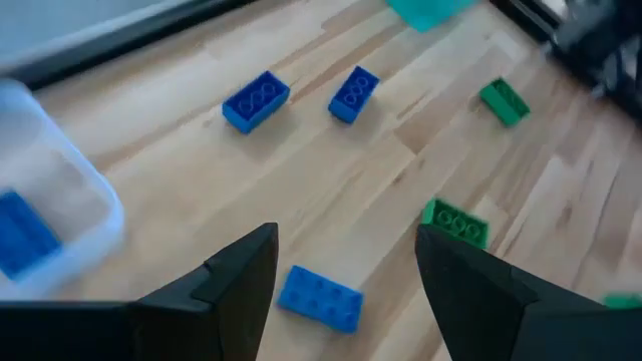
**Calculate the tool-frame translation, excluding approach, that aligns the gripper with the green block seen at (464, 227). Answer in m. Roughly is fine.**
right 0.13 meters / down 0.10 meters

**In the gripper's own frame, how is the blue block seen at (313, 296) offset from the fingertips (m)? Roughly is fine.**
left 0.02 meters / down 0.12 meters / forward 0.12 meters

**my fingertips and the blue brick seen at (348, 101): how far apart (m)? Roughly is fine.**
approx. 0.26 meters

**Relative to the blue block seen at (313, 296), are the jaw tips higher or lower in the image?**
higher

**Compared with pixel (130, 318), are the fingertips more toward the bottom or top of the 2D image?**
top

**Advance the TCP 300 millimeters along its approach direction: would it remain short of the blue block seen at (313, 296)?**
nope

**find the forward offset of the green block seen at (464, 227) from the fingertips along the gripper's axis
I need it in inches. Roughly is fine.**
approx. 8 inches

